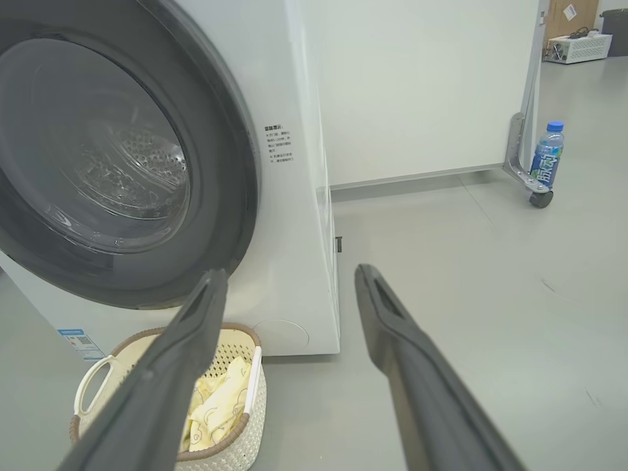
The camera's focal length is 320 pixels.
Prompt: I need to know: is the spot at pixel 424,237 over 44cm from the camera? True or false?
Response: true

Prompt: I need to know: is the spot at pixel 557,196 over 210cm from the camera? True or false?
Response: false

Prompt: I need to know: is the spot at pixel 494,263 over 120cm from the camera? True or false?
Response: false

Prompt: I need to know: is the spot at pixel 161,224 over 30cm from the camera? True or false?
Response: true

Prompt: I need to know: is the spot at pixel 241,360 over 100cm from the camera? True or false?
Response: false

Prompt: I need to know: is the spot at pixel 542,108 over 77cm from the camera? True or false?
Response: true

